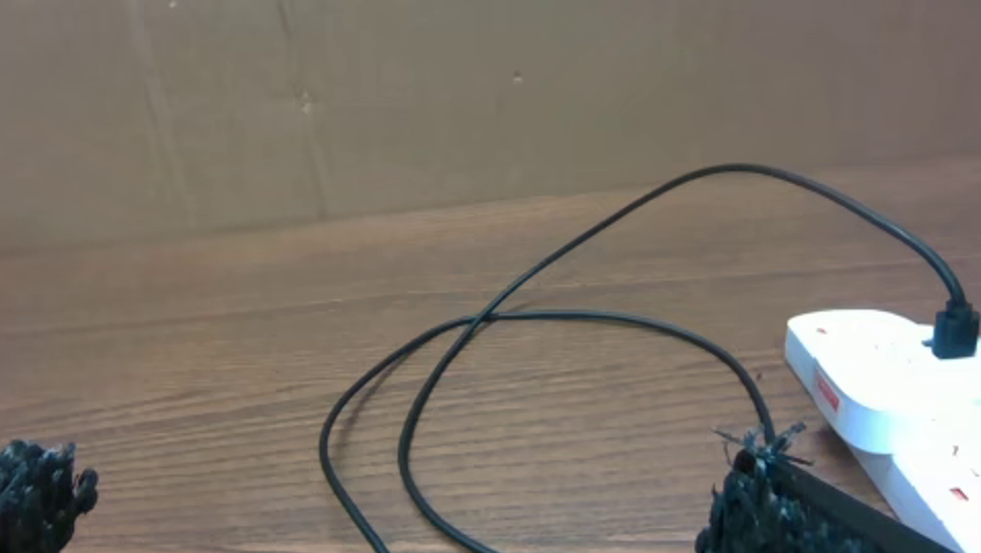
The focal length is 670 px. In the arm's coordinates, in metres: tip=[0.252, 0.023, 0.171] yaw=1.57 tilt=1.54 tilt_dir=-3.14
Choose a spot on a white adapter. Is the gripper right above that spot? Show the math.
White adapter: pixel (924, 411)
Going straight down, the gripper lands: below the image
Offset right in the image: about 0.186 m
Offset up in the image: about 0.134 m
Image right, in the arm's axes = (cos(yaw), sin(yaw)) = (cos(1.57), sin(1.57)) = (0.001, 1.000)
Image up, in the arm's axes = (-sin(yaw), cos(yaw)) = (-1.000, 0.001)
Move = offset right * image right + offset up * image up = 0.186 * (0.001, 1.000) + 0.134 * (-1.000, 0.001) = (-0.134, 0.186) m
New position = tip + move = (0.252, 0.023) + (-0.134, 0.186) = (0.118, 0.209) m
Distance to move = sqrt((-0.134)^2 + 0.186^2) = 0.229 m
Lined up (within 0.02 m)? 0.229 >= 0.02, so no
